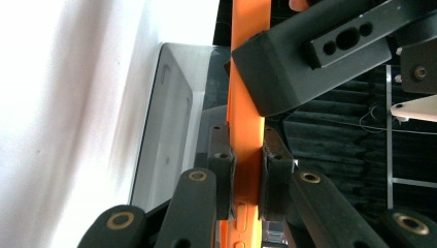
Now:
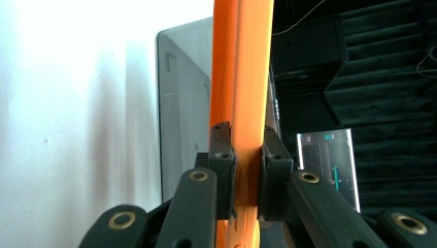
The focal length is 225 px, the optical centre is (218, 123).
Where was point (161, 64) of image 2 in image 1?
[157, 76]
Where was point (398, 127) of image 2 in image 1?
[335, 167]
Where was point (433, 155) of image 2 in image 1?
[355, 197]
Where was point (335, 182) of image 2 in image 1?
hidden
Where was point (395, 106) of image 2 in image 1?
[337, 149]
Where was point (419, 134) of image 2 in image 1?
[350, 177]
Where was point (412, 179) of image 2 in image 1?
hidden
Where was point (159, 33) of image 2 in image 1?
[163, 45]
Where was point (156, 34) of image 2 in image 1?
[159, 45]
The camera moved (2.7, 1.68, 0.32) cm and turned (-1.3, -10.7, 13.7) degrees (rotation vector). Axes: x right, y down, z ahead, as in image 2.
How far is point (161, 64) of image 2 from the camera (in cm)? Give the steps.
In image 1: (157, 76)
Lens distortion: small
With the camera's turn undone = (157, 76) rotated by (1.3, 10.7, -13.7) degrees = (190, 83)
Parallax in x = 190 - 161 = 29 px
Pixels from centre = 190 - 218 = -28 px
Depth = (focal length * move right - pixels from centre * move ahead) / parallax = (225 * 2.7 - (-28) * 0.32) / 29 = (607.5 - (-8.96)) / 29 = 616.46 / 29 = 21.3 cm
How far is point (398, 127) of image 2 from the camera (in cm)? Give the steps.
In image 1: (335, 167)
Lens distortion: small
With the camera's turn undone = (335, 167) rotated by (1.3, 10.7, -13.7) degrees = (402, 129)
Parallax in x = 402 - 398 = 4 px, too small to triangulate
Estimated depth: about 168.9 cm
